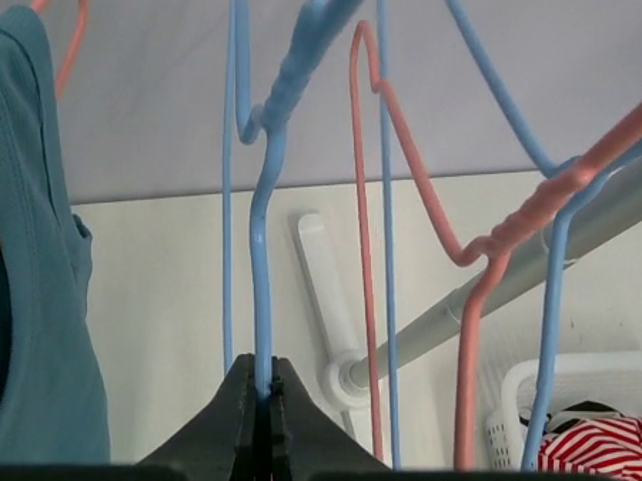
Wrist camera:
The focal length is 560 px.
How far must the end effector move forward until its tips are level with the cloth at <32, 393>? Something like 6.1 centimetres.
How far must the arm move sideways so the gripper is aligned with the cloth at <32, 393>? Approximately 12.1 centimetres left.
